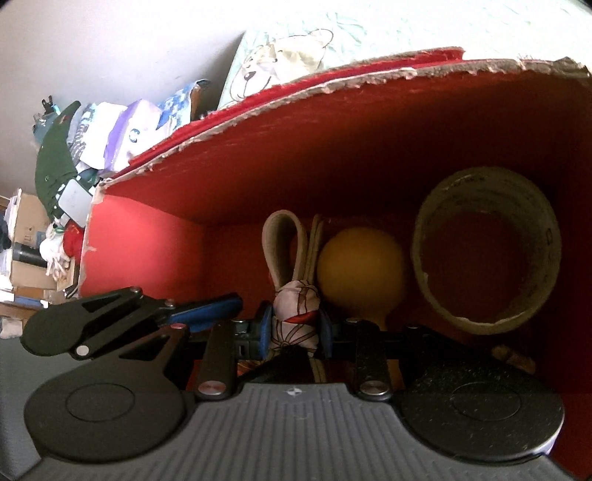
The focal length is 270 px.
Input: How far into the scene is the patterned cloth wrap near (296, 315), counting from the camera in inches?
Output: The patterned cloth wrap near (296, 315) sits about 5 inches away.
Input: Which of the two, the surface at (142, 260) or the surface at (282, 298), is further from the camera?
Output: The surface at (142, 260) sits farther back.
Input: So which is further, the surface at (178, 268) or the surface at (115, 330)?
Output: the surface at (178, 268)
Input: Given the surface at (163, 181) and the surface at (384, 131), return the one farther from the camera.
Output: I think the surface at (163, 181).
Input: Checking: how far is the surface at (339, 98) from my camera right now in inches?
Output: Close to 3 inches.
